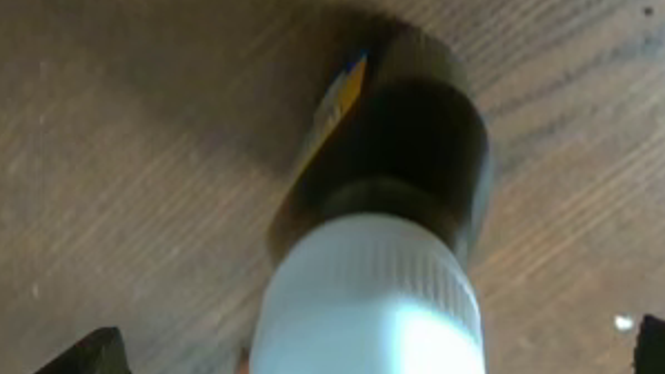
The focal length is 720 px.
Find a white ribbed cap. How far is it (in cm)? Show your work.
Position in the image: (368, 348)
Edges: (254, 348), (481, 348)
Size in pixels = 481 - 254 = 227 px
Actual size: about 2.8 cm
Depth = focal length * actual size / size in pixels = 720 * 2.8 / 227 = 8.9 cm
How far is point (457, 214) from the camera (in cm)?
10.9
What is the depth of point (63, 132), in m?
0.20
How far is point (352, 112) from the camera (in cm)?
13.3
